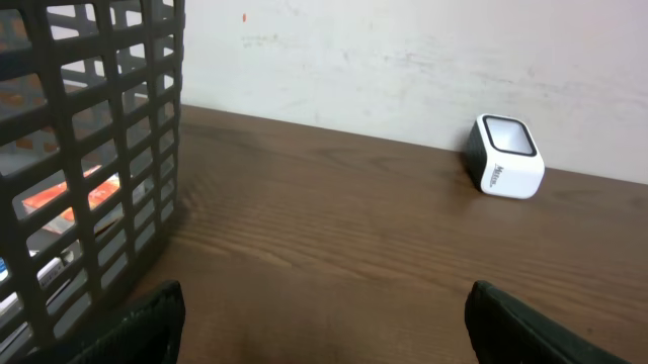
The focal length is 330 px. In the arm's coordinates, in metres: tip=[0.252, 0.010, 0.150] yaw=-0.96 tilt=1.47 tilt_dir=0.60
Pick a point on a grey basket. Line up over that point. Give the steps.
Grey basket: at (91, 51)
Spot straight below the gripper: below the picture
Offset right in the picture ≈ -0.116 m
Offset up in the picture ≈ 0.099 m
Picture right, in the arm's axes = (cos(yaw), sin(yaw)) = (cos(-0.96), sin(-0.96)) = (0.574, -0.819)
Picture up, in the arm's axes = (-sin(yaw), cos(yaw)) = (0.819, 0.574)
Move = offset right · picture right + offset up · picture up = -0.116 · (0.574, -0.819) + 0.099 · (0.819, 0.574) = (0.014, 0.152) m
Goal = tip + move = (0.252, 0.010) + (0.014, 0.152) = (0.266, 0.162) m
Length of the move = √(0.014² + 0.152²) = 0.153 m
Already lined up (within 0.02 m)? 0.153 ≥ 0.02, so no
